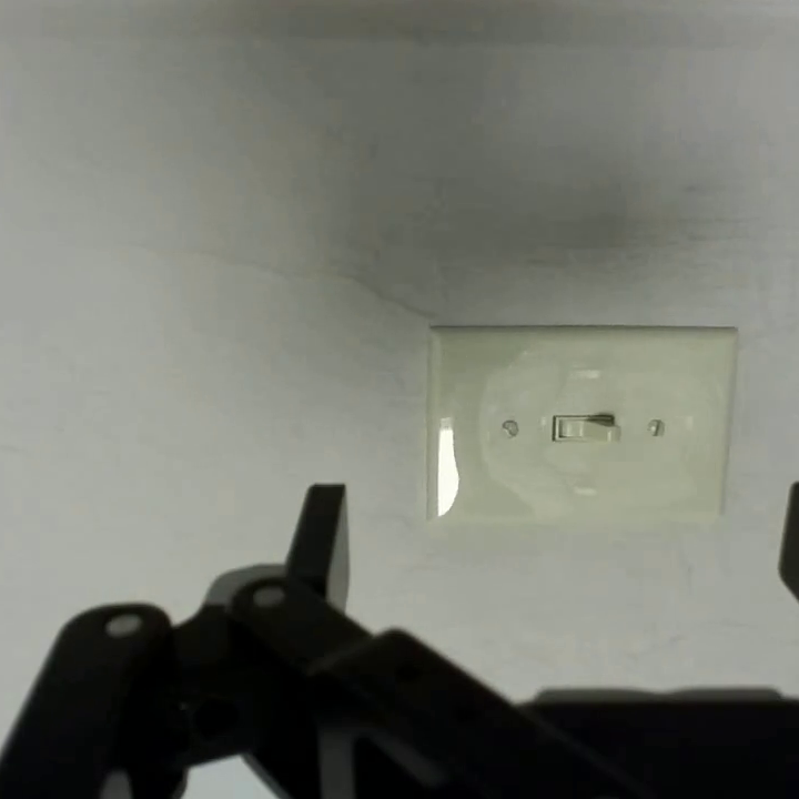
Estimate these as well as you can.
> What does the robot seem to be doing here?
Reaching to flip a light switch
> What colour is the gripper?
Black
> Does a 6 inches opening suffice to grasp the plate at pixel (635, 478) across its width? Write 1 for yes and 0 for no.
1
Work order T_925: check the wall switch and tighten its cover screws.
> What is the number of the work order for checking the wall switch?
The work order number is T_925.
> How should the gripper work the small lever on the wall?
Push it gently sideways with a fingertip
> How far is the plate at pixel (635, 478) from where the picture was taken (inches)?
13.1 inches
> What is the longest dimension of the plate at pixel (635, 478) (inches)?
4.9 inches
